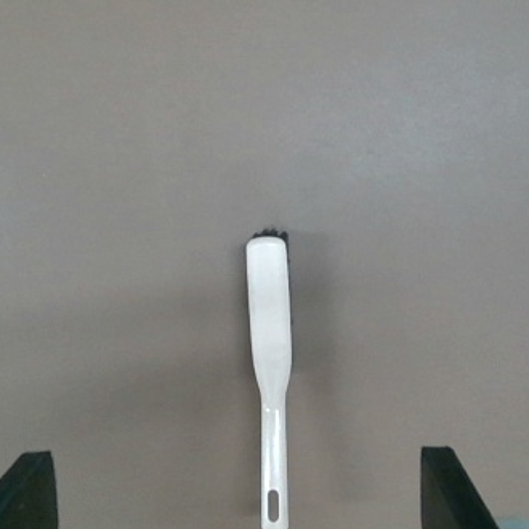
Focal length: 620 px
What is the distance that the fingertips are from the handle near (273, 415)? (Unit: inches)
Answer: Around 17.6 inches to the handle near (273, 415).
